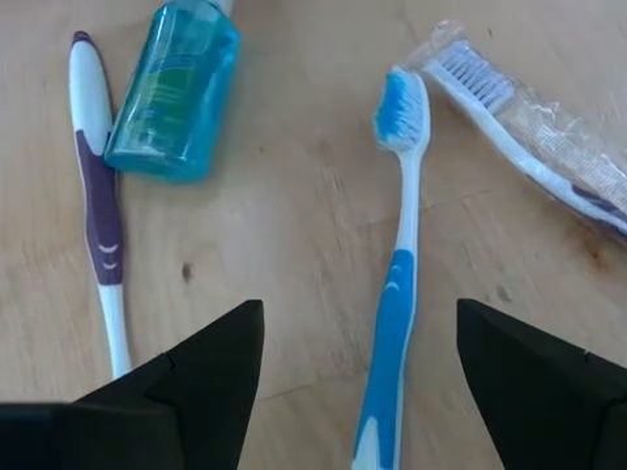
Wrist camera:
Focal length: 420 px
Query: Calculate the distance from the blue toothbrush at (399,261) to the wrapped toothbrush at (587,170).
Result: Approximately 6.5 centimeters
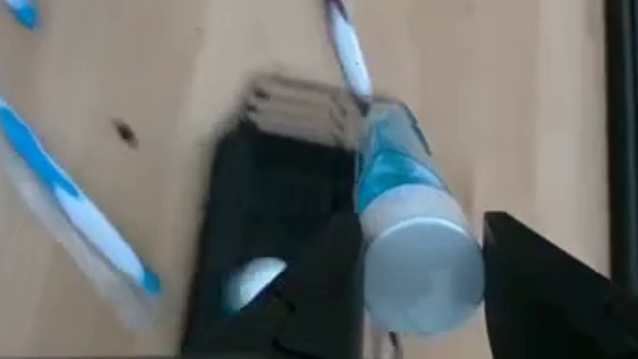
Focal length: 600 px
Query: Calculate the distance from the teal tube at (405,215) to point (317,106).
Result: Approximately 26.3 centimeters
